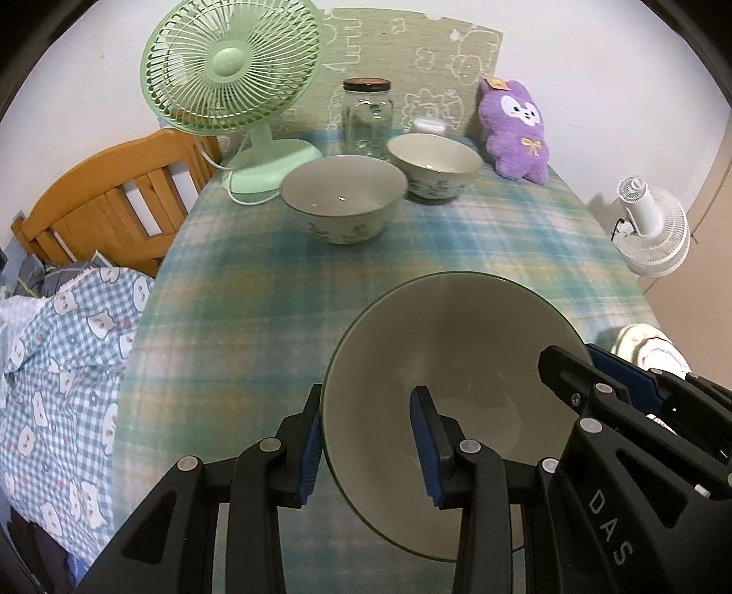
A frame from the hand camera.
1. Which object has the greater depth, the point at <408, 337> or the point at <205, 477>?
The point at <408, 337>
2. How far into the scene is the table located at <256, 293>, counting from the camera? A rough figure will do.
26 cm
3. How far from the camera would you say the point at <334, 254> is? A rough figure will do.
29 cm
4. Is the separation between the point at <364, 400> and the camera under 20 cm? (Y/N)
Y
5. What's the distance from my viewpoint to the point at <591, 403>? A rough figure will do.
7 cm
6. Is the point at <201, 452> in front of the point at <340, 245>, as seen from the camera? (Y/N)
Y
